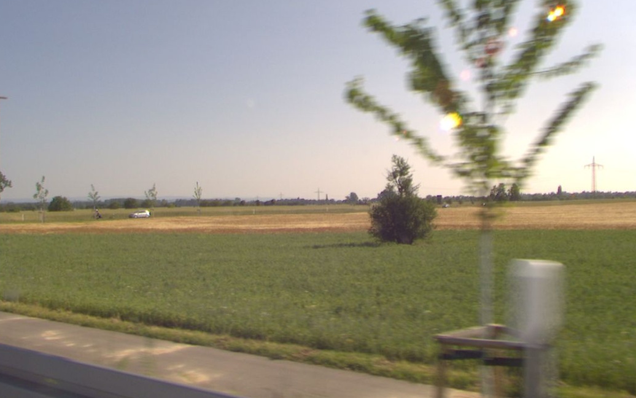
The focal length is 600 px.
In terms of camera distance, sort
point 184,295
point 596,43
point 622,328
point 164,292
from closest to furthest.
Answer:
point 596,43, point 622,328, point 184,295, point 164,292

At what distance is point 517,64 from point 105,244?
4346 centimetres

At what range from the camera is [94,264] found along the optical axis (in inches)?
1281

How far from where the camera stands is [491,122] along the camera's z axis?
446 centimetres

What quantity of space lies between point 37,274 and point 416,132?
2776 centimetres

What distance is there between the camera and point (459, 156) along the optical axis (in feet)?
14.9

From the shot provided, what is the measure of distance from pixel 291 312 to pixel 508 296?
23.1 ft

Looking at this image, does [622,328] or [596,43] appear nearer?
[596,43]

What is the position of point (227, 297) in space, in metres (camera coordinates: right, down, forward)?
(-2.96, 3.10, 19.70)

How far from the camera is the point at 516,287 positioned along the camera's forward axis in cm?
2110

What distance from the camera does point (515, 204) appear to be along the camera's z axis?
4.49 metres

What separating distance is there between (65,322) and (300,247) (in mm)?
24100

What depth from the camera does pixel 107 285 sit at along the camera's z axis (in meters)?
24.3

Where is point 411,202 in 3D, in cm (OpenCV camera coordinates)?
(683, 29, 4385)

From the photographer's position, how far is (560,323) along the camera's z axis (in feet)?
48.0

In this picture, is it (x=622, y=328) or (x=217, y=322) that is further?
(x=217, y=322)

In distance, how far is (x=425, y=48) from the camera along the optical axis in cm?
443

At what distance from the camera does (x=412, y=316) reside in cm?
1547

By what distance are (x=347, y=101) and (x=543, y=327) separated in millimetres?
12153

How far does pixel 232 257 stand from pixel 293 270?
7814mm

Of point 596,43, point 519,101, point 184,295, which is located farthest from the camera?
point 184,295

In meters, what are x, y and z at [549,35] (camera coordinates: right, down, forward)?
(1.61, -1.10, 4.21)

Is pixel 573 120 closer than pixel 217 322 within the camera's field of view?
Yes
